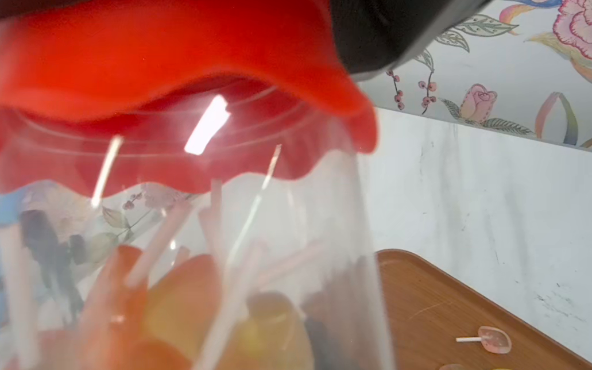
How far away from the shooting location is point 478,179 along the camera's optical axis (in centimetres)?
60.1

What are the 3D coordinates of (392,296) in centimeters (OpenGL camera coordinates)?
(9.2, -10.5, -46.3)

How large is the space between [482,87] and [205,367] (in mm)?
760

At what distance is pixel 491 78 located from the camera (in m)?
0.727

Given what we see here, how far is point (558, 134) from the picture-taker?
28.14 inches

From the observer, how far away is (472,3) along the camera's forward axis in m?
0.074

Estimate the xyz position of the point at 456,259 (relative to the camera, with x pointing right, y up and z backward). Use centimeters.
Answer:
(16.6, -7.2, -49.8)

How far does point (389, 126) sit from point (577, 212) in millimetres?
273

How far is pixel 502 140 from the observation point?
26.28 inches

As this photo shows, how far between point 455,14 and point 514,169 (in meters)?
0.591

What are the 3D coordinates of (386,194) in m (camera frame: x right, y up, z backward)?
(0.117, -0.008, -0.597)

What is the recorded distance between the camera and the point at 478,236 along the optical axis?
52.4 cm

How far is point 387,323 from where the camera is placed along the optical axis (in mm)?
441

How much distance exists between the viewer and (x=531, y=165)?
2.012 feet

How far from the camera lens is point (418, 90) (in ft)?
2.678
